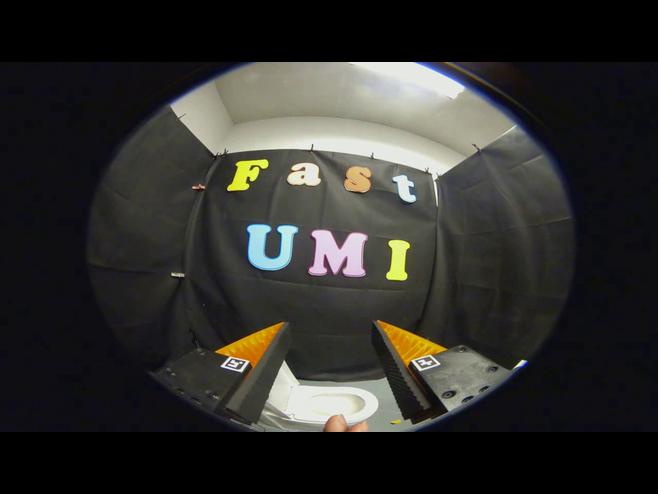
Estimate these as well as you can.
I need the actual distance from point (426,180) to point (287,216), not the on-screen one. I'd say 1234 millimeters.
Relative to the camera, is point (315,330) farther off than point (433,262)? no
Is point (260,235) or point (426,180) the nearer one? point (260,235)
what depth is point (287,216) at 1038 millimeters or so.
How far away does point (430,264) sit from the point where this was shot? Its depth is about 1090 millimeters.
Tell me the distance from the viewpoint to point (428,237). 1113 millimeters or so.
